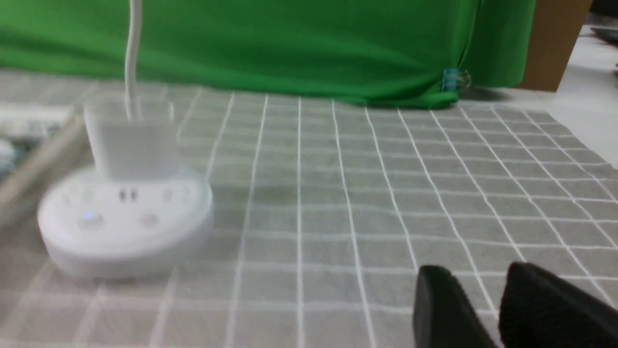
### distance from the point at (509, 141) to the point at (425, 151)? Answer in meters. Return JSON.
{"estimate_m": 0.129}

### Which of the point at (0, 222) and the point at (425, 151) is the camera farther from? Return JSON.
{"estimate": "point at (425, 151)"}

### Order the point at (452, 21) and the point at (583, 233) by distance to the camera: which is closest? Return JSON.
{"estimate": "point at (583, 233)"}

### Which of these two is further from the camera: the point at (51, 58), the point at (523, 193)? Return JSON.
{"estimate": "point at (51, 58)"}

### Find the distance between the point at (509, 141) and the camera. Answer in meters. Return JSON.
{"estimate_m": 0.586}

